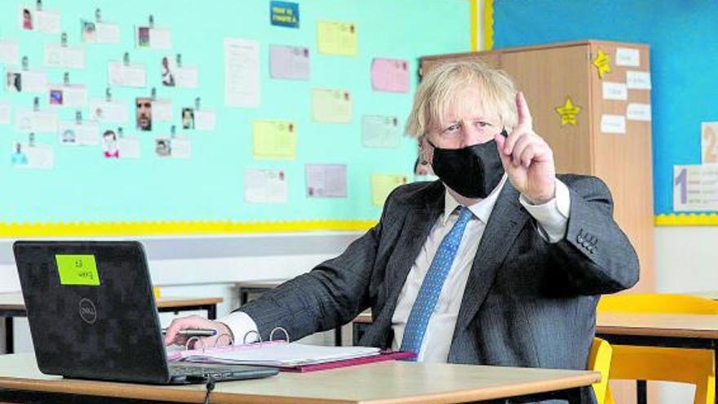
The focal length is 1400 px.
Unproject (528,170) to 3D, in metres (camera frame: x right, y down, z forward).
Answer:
(0.30, -0.05, 2.48)

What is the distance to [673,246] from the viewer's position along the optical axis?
626cm

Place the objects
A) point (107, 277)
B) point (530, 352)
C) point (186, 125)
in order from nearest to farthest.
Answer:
point (107, 277) → point (530, 352) → point (186, 125)

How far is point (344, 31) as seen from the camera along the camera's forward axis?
646cm

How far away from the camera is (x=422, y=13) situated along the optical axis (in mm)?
6793

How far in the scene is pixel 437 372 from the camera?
2.28m

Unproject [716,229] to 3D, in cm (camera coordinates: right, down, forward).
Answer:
(155, 12, 608)

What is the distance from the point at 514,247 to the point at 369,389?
0.80 meters

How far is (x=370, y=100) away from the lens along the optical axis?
6.55 meters

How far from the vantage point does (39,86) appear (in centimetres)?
533

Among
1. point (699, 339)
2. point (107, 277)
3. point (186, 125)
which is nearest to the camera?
point (107, 277)

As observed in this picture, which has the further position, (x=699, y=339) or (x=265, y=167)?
(x=265, y=167)

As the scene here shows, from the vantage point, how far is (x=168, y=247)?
5676 millimetres

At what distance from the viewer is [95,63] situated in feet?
18.0

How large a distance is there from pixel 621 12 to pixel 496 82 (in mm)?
3768

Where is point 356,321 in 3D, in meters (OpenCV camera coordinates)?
(-0.01, 0.36, 4.16)

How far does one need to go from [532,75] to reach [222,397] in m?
4.53

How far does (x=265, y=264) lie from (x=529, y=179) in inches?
143

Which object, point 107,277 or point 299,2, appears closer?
point 107,277

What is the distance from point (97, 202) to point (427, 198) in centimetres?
269

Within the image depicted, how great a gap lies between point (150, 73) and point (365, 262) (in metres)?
2.80

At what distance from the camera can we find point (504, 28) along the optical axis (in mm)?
6953

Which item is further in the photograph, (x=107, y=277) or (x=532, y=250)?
(x=532, y=250)
